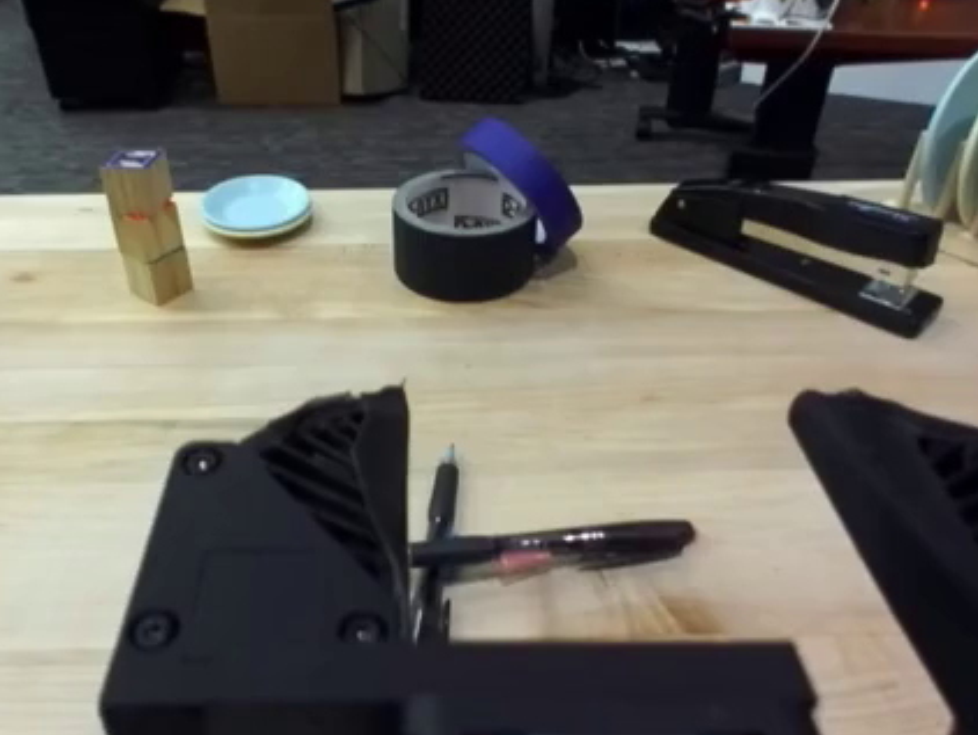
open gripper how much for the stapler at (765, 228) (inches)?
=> About 2.4in.
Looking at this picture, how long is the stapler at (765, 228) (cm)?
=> About 15.8cm.
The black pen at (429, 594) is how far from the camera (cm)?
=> About 34.4cm.
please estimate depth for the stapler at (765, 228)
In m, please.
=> About 0.548m.
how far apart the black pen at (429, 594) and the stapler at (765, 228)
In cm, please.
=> About 35.1cm.
